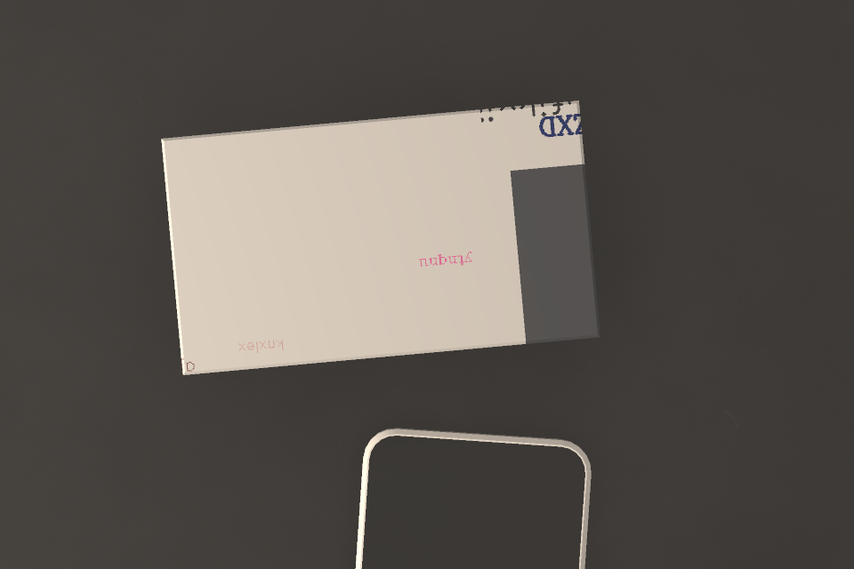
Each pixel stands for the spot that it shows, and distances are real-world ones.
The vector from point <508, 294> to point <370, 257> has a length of four centimetres.
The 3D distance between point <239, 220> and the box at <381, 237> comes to four centimetres.
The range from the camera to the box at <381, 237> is sixty-three centimetres.
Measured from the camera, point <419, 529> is seventy centimetres away.
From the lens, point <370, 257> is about sixty-three centimetres away.
